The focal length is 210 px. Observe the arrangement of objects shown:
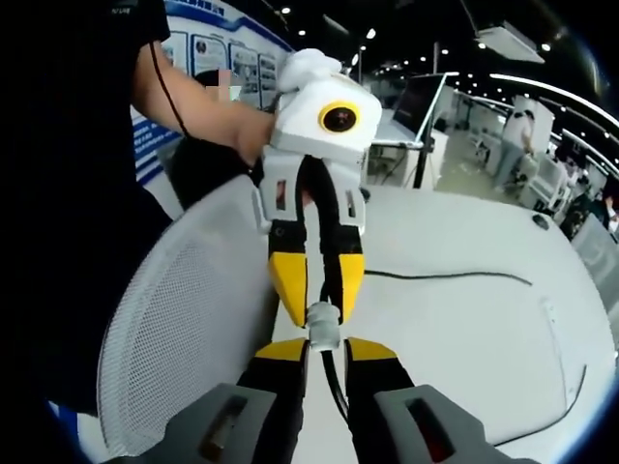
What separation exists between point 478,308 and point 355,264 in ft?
1.009

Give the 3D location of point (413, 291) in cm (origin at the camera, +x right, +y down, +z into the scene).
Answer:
(16.0, 8.7, 31.2)

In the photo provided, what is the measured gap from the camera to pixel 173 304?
19.2 centimetres

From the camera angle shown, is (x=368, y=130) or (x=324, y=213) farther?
(x=324, y=213)

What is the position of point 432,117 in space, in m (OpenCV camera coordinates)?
(0.391, -0.421, 0.529)

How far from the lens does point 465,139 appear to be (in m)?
3.563

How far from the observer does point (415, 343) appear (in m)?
0.243

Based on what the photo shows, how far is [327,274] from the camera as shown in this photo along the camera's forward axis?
14.5 cm

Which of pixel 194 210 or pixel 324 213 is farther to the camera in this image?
pixel 194 210

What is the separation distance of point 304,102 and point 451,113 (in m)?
5.795

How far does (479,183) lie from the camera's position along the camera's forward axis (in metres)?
2.413

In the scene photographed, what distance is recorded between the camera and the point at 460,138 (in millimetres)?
3783

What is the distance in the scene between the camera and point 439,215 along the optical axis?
0.480 metres

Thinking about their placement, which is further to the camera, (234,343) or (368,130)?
(234,343)

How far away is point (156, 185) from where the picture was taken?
3.532ft

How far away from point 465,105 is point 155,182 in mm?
6142

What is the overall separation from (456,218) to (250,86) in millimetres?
2939
